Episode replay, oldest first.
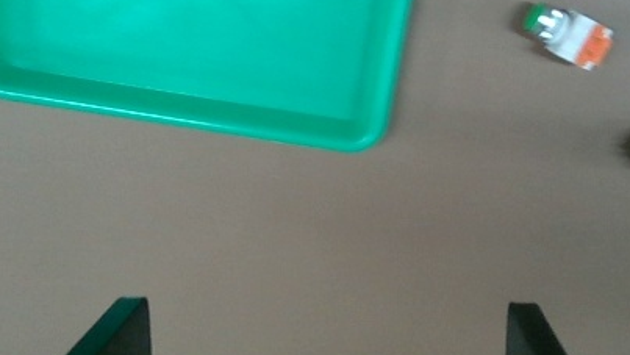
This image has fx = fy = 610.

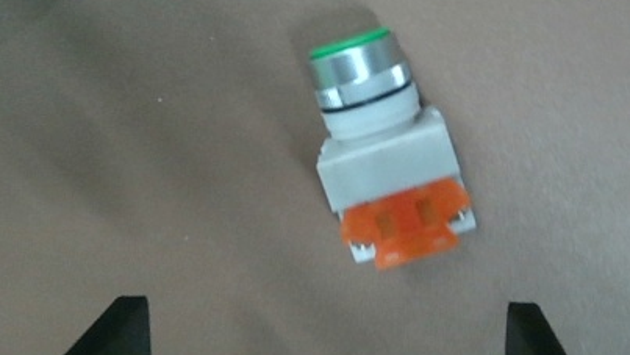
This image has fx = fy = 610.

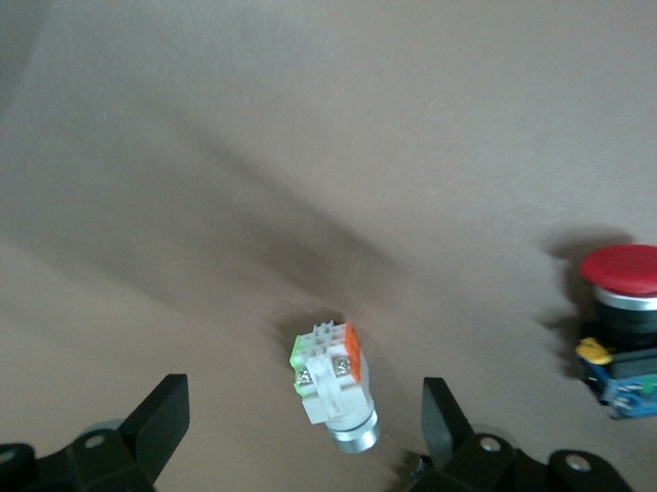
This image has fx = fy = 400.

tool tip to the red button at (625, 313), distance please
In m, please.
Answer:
0.143
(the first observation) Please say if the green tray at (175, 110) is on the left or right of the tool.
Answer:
left
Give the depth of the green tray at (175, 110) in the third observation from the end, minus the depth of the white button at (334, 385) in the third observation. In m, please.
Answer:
0.311
